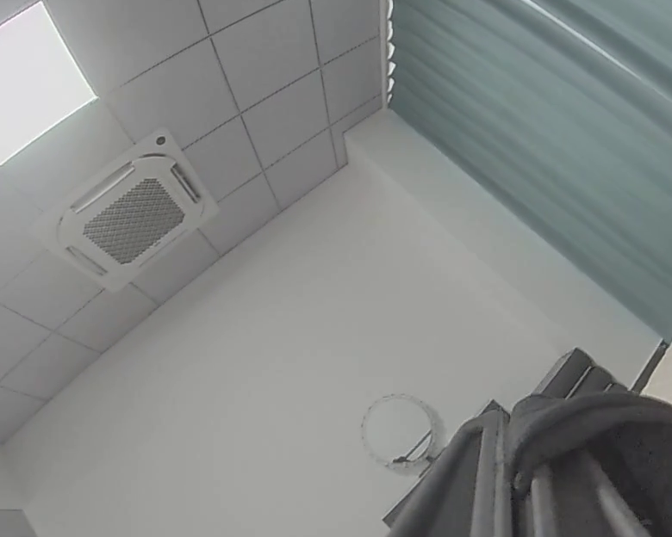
Tell me how far into the scene the spot at pixel (x=376, y=507) sits, measured from the camera. Answer: About 294 centimetres.
What's the depth of the spot at pixel (x=396, y=318) in this frame? Answer: About 331 centimetres.
what's the real distance the spot at pixel (x=248, y=521) to the spot at pixel (x=381, y=344) Answer: About 155 centimetres.
Distance of the spot at pixel (x=248, y=521) from camera < 200 centimetres? True or false? Answer: False.
How far from the camera would you say the spot at pixel (x=126, y=450) is? Answer: About 338 centimetres.
Straight-line distance, the spot at pixel (x=261, y=405) to the spot at pixel (x=276, y=472)? Answer: About 46 centimetres.
I'd like the distance from the camera to the spot at pixel (x=261, y=405). Answer: About 331 centimetres.
Tell me the distance from the viewpoint to the spot at pixel (x=381, y=344). Answer: About 327 centimetres.
